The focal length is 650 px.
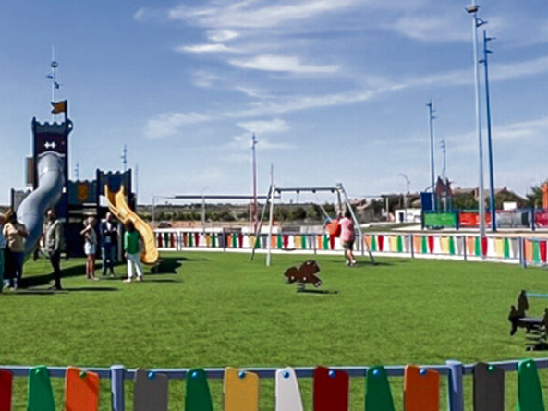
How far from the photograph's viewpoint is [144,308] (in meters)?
11.7

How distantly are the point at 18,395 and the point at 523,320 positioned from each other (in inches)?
232

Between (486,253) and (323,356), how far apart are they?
1719 cm

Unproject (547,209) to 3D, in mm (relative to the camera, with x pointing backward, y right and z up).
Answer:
(-38607, 16309, -223)

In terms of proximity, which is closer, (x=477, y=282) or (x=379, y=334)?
(x=379, y=334)

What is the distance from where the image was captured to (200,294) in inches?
539

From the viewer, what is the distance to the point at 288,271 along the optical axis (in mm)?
13987

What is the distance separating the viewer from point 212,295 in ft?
44.3

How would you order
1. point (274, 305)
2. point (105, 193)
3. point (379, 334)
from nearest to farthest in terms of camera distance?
point (379, 334)
point (274, 305)
point (105, 193)

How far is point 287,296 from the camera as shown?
13174mm

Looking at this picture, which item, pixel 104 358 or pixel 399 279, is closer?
pixel 104 358

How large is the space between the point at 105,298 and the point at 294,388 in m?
9.59

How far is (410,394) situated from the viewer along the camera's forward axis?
13.9 ft

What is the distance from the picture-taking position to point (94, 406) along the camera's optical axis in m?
4.17

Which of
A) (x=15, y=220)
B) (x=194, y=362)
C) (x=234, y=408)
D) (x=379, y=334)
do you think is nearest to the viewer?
(x=234, y=408)

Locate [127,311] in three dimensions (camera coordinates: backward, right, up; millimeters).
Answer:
(-11257, -2566, -1856)

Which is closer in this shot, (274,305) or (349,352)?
(349,352)

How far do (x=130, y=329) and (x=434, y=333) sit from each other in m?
4.38

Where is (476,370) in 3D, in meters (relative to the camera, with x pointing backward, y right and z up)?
(-4.31, 1.35, -1.10)

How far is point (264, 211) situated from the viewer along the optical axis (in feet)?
82.8

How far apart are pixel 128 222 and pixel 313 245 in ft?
52.4

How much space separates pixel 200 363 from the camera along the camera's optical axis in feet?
24.2

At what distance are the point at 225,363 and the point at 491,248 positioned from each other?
58.8 ft
